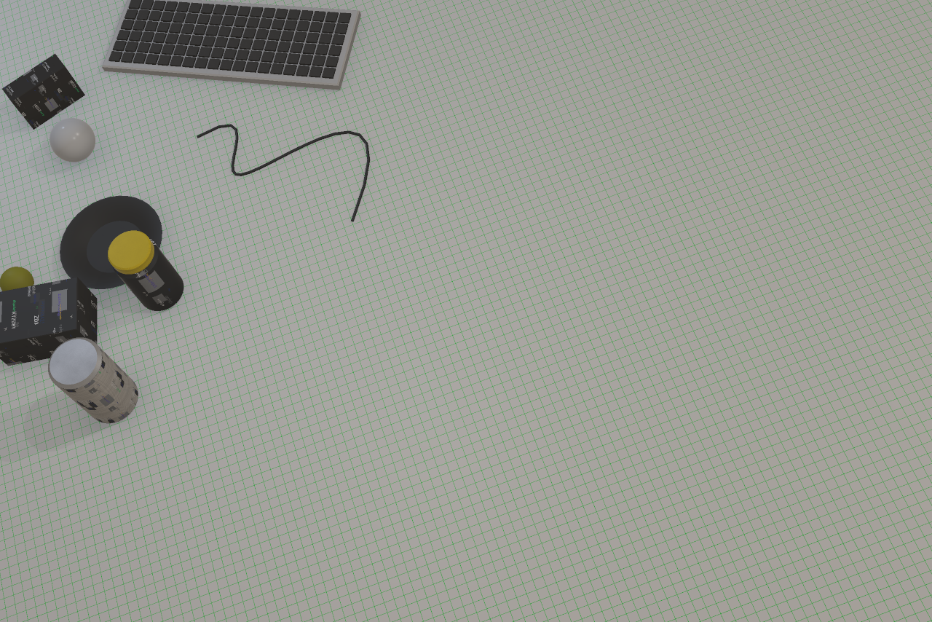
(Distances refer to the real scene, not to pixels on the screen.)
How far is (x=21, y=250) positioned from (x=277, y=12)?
1.602ft

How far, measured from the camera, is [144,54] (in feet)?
5.826

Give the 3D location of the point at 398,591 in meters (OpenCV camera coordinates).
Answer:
(-0.076, 0.317, 1.404)

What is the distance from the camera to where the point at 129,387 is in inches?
60.12

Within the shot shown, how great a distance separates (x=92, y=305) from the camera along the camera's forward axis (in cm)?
160.6

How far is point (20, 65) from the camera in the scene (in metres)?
1.823

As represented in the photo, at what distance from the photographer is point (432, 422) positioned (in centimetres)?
148.7

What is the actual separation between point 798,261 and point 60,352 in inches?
35.06

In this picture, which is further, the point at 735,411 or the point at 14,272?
the point at 14,272

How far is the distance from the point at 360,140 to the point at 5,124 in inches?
20.75

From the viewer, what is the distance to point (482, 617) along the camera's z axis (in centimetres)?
137.8

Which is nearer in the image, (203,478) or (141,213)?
(203,478)

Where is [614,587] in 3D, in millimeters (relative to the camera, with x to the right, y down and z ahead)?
(165, 306, 1372)

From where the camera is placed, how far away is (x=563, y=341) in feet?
4.951

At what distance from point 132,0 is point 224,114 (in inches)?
10.08

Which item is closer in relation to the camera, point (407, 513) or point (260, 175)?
point (407, 513)

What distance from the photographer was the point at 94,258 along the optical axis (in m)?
1.652
